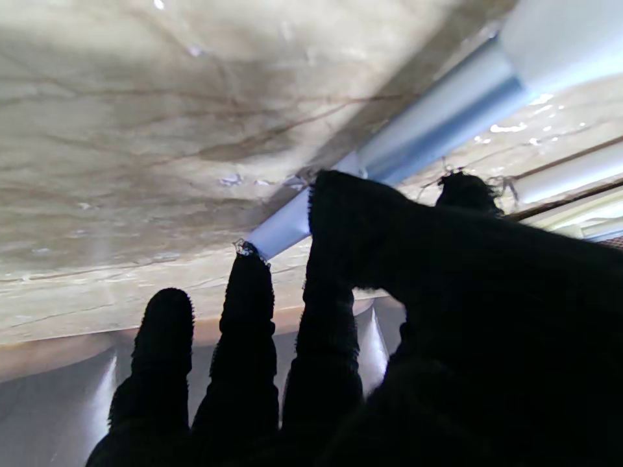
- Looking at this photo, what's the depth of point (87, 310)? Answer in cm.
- 25.9 cm
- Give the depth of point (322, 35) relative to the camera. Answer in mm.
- 64 mm
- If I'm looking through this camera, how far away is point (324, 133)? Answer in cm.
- 9.5 cm
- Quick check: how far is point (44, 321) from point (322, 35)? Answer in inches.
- 12.2 in
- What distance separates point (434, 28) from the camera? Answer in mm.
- 68 mm
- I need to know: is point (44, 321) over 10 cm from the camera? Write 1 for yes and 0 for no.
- 1
